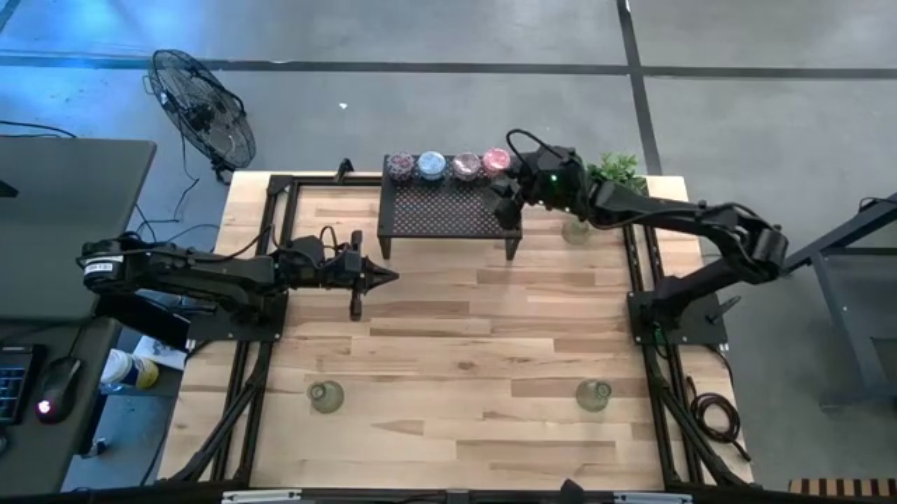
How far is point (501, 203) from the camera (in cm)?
86.2
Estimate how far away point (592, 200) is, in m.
0.783
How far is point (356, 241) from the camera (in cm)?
90.9
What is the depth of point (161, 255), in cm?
71.3
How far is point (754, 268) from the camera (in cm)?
67.0
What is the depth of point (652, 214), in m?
0.728
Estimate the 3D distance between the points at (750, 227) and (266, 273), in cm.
83.7
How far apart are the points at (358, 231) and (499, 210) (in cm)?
29.3
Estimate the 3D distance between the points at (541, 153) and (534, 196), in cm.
9.9
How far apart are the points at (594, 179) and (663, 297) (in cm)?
29.9
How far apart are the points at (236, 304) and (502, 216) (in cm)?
55.3
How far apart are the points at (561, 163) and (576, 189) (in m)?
0.059
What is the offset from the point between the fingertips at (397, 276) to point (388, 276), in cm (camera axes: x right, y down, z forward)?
-1.6, -0.1, -1.4
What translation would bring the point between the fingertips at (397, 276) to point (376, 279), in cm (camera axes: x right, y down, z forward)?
-3.9, 0.4, -2.8
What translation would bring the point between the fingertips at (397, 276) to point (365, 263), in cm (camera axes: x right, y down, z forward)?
-6.3, -2.7, -2.3
